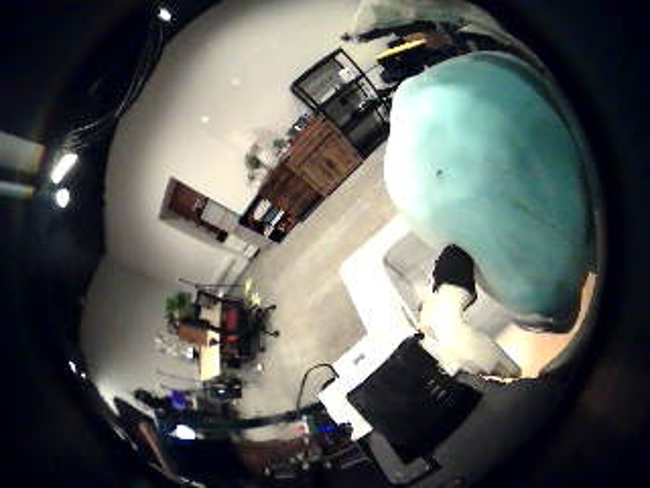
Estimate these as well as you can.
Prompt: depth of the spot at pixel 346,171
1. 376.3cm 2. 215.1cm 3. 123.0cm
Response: 2

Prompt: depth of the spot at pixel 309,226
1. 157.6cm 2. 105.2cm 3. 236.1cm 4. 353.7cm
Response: 3

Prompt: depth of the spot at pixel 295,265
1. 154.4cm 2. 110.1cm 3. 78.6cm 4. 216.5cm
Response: 4

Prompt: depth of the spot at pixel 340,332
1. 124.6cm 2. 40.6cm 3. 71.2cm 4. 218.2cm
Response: 1

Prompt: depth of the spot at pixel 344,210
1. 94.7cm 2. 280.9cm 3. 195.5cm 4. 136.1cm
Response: 3

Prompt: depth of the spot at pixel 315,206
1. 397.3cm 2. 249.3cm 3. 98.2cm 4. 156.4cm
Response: 2

